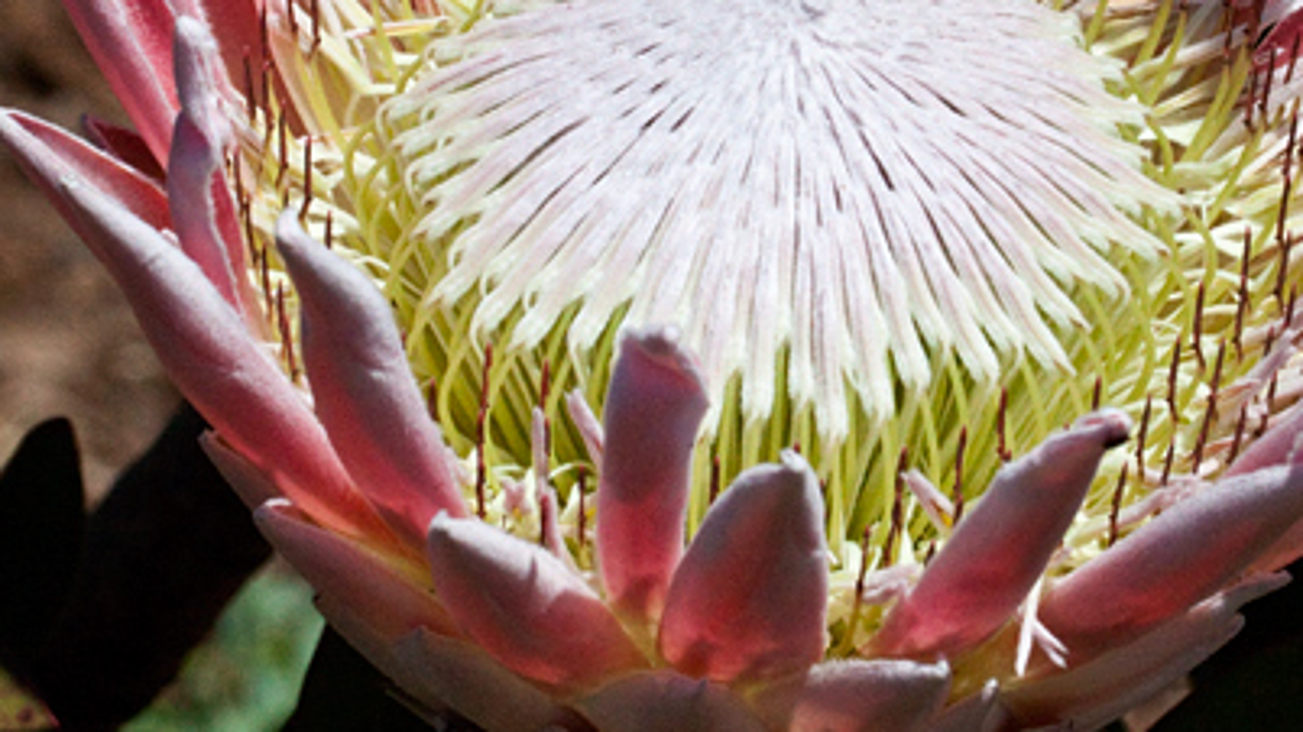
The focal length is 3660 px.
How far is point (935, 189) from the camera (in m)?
0.397
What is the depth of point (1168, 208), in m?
0.413
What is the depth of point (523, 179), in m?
0.397
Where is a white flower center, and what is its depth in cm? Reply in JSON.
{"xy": [779, 166], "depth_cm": 39.1}
